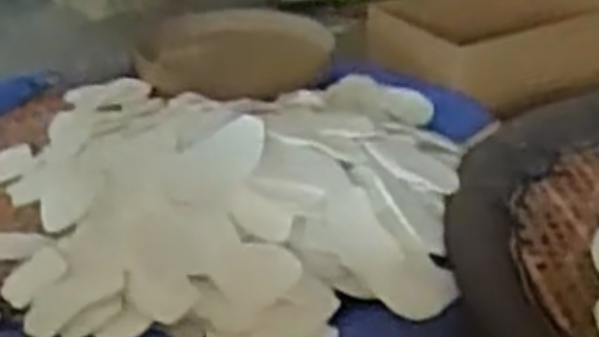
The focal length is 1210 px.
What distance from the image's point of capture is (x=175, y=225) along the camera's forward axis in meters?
1.281

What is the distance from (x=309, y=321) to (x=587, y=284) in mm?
289

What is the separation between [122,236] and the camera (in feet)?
4.246

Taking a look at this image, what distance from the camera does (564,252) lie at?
4.321 feet

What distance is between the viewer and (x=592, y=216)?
1404mm

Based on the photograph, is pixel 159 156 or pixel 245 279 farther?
pixel 159 156

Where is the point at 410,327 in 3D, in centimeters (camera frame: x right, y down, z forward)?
(11.1, 15.8, 122.0)

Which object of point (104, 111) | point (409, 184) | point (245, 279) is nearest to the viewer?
point (245, 279)

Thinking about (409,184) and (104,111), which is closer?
(409,184)

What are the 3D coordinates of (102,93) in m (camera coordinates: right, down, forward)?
(-0.322, -0.122, 1.966)

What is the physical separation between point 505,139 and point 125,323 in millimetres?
571

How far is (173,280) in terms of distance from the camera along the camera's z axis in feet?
4.055

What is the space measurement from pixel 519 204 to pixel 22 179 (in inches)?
25.92

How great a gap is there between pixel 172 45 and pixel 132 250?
90.1 centimetres

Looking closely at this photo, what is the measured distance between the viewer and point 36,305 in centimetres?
127.8

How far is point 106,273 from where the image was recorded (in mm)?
1258

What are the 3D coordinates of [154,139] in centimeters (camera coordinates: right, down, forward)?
(-17.3, -3.4, 143.9)

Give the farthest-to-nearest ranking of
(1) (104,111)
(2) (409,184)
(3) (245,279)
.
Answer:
(1) (104,111) > (2) (409,184) > (3) (245,279)

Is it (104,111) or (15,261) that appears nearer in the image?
(15,261)

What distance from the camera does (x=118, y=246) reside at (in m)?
1.284

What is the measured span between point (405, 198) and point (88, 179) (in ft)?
1.328

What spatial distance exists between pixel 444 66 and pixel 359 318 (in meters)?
0.933

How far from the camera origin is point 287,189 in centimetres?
128.3
